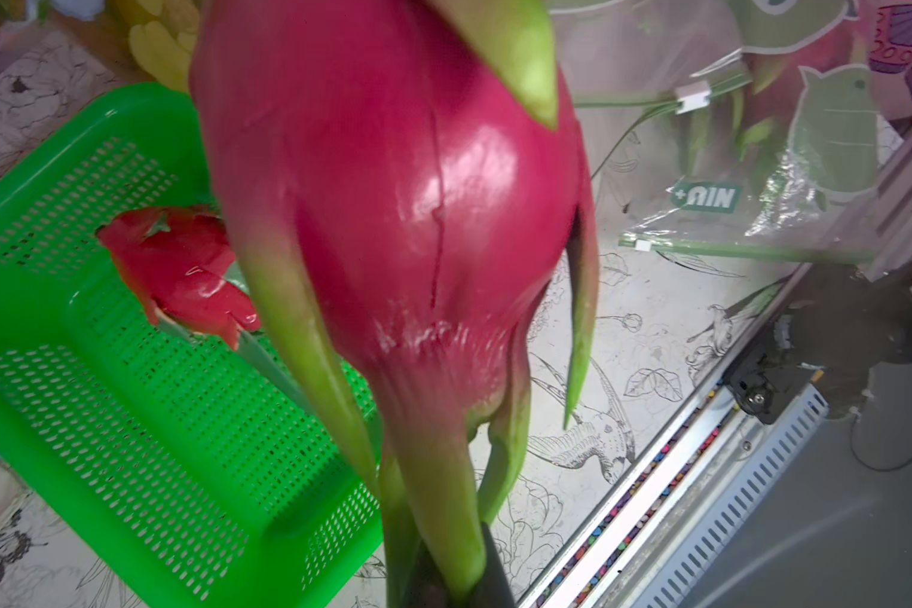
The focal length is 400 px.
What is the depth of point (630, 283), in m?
0.443
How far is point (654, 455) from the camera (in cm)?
43.7
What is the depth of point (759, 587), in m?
0.442
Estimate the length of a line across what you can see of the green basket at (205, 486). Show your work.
Real size ≈ 37.4 cm
Opposite edges: (4, 177), (354, 572)
Apparent size = √((354 - 4)² + (572 - 177)²) = 528 px
